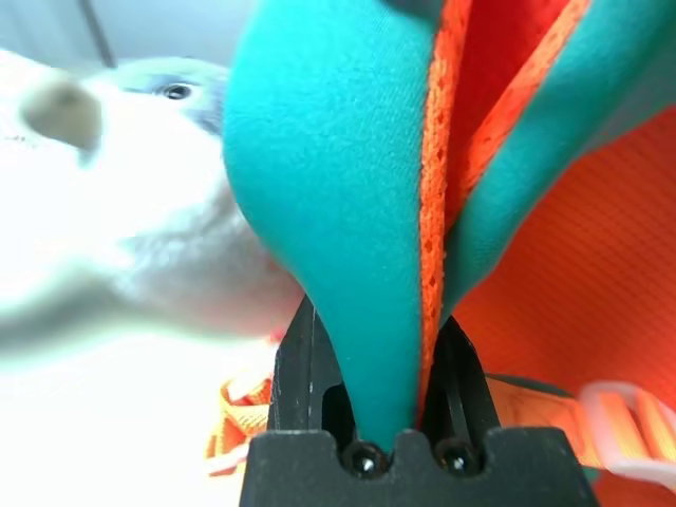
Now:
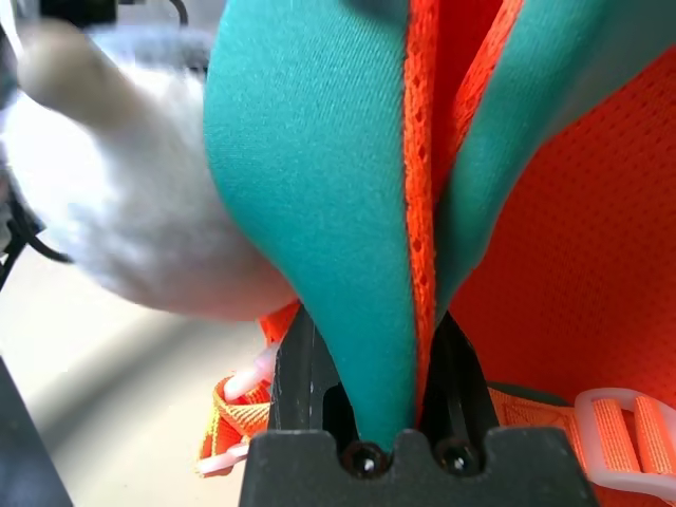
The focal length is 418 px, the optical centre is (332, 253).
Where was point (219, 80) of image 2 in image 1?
moved
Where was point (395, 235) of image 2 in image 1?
moved
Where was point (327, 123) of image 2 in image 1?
moved
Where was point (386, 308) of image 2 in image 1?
moved
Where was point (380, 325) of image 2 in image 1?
moved
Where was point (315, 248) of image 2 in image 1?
moved
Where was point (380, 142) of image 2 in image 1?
moved
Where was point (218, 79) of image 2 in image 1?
moved
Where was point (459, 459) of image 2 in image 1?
on the gripper
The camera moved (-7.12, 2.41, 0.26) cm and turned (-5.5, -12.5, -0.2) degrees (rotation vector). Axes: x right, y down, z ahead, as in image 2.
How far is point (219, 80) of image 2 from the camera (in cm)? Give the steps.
In image 1: it moved, so can't triangulate
Depth by eye ≈ 6.5 cm
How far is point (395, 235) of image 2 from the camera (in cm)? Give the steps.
In image 1: it moved, so can't triangulate
Depth by eye ≈ 6.4 cm
